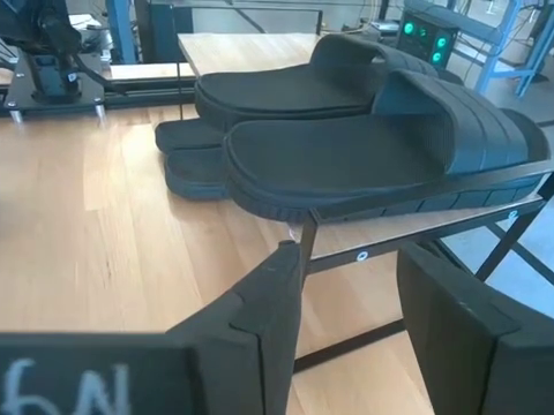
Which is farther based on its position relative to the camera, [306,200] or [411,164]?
[411,164]

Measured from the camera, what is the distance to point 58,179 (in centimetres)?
47.9

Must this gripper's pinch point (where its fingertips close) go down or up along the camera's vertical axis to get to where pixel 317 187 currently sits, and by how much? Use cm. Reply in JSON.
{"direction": "up", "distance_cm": 2.9}

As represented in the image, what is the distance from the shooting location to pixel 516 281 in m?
1.624

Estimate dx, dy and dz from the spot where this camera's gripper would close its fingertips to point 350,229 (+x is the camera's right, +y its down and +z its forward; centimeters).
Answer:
(2.3, -0.5, 11.0)

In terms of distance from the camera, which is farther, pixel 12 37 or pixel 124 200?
pixel 12 37

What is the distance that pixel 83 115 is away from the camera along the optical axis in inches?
23.71

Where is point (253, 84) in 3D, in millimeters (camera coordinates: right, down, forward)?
(-19, -101, 308)

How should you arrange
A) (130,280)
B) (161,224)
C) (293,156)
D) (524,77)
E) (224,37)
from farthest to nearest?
1. (524,77)
2. (224,37)
3. (161,224)
4. (130,280)
5. (293,156)

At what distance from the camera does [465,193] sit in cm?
22.8

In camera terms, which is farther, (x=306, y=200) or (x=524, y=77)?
(x=524, y=77)

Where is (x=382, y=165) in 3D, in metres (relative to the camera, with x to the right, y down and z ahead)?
(0.066, -0.026, 0.229)

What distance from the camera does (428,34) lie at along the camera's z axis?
3226 millimetres

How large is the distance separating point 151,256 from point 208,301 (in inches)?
3.26

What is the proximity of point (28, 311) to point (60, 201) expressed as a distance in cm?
15.3

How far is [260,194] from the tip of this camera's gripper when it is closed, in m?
0.102

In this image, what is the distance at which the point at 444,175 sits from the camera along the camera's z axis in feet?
0.726

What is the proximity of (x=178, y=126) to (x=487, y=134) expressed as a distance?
1.385 ft

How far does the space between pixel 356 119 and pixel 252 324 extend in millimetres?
236

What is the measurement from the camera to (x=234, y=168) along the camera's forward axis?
211mm

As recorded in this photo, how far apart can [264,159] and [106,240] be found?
0.261 m

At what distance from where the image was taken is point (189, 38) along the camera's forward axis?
18.78 inches

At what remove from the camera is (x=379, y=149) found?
24.4 cm

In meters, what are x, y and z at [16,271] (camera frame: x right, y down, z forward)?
(-0.241, 0.060, 0.369)

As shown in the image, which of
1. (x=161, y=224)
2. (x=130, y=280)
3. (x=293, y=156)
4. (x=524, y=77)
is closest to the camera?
(x=293, y=156)

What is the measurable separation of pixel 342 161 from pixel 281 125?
0.168 ft

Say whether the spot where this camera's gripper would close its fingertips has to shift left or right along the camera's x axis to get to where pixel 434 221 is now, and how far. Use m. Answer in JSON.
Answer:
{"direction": "right", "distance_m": 0.082}
